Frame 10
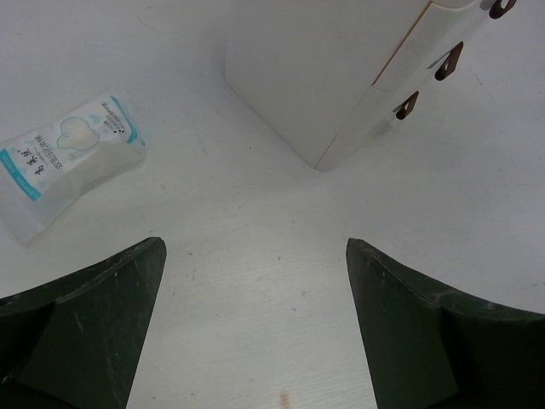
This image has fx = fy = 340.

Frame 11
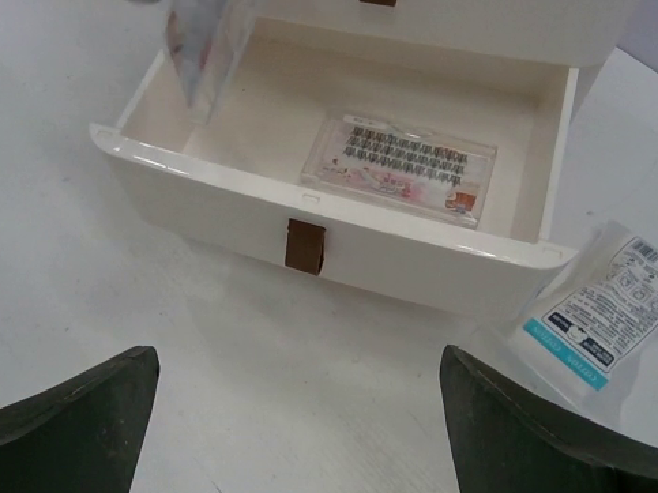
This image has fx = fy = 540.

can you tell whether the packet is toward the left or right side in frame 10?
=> left
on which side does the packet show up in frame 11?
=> right
